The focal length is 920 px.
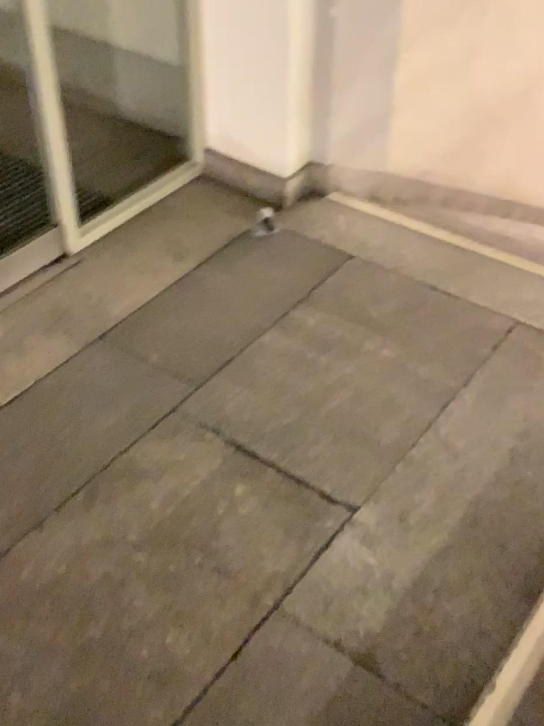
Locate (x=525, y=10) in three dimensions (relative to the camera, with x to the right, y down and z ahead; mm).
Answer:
(1231, -1706, 4379)

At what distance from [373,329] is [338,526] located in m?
0.71

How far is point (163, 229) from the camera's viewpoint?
3021 mm

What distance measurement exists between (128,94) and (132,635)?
218 cm

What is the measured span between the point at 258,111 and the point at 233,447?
4.14 feet

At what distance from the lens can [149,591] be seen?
197cm

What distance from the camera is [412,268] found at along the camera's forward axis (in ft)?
9.39

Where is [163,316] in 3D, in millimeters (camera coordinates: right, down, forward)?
(-317, -136, 2677)

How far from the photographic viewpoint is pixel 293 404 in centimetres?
241

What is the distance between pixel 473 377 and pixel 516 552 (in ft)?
1.89

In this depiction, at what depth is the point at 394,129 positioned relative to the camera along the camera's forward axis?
373cm

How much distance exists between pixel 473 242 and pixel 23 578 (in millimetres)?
1949

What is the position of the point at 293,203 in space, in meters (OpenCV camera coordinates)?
(0.08, -0.56, 3.19)

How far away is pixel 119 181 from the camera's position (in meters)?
3.29

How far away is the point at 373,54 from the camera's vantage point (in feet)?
11.0

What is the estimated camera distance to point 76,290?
9.06 ft

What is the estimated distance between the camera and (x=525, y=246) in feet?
11.2

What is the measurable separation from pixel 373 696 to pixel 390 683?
0.15 ft
